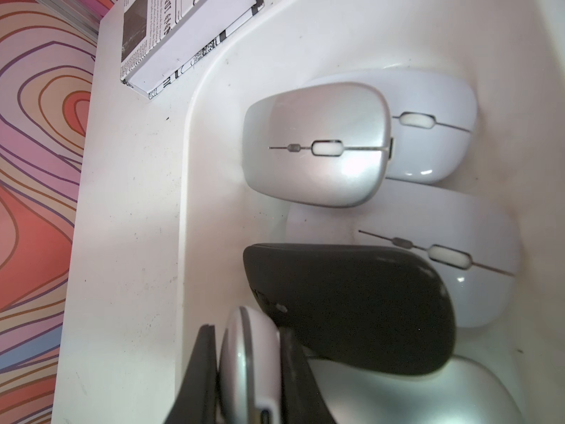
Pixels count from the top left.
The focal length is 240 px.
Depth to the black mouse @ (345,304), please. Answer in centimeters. Looks like 10.7 cm.
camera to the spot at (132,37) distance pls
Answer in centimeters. 26.7 cm, roughly.
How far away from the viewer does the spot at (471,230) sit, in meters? Roughly 0.108 m.
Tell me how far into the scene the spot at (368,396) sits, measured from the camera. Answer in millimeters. It's about 112 mm away.
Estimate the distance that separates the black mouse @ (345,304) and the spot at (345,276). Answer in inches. My estimate is 0.5 in.
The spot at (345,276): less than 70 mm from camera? No.
